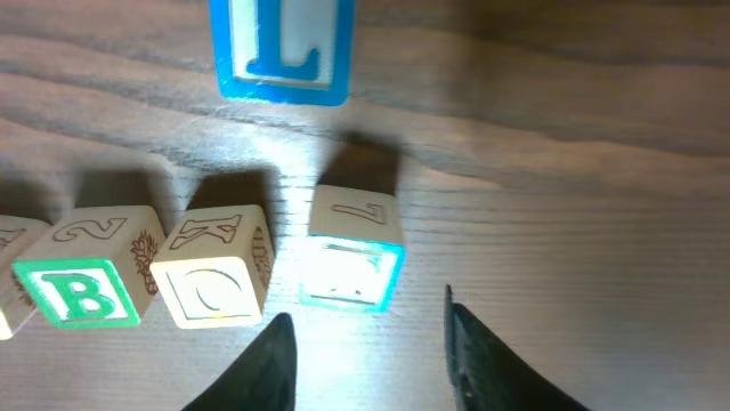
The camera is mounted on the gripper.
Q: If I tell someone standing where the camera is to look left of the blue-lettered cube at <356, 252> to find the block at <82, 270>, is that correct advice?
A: Yes.
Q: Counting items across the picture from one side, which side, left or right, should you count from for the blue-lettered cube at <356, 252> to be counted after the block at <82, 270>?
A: Left.
